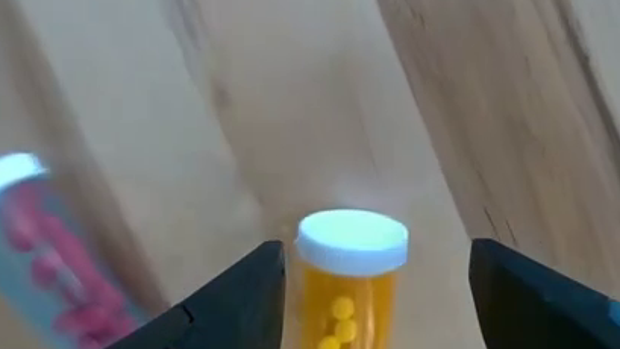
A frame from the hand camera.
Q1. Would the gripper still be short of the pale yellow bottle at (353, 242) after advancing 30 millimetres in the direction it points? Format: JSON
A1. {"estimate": false}

